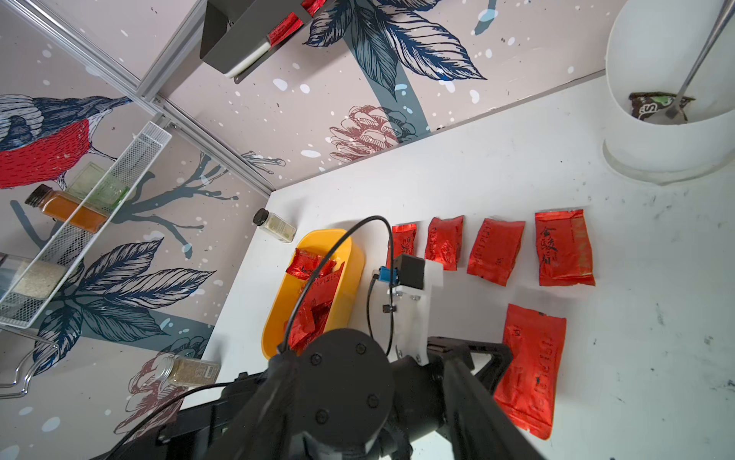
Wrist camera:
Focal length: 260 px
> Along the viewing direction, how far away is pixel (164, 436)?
About 16.5 cm
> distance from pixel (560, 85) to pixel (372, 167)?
About 41.6 cm
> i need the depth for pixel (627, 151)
About 30.1 cm
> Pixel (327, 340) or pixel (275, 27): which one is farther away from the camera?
Pixel (275, 27)
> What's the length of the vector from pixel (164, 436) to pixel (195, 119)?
About 82.6 cm
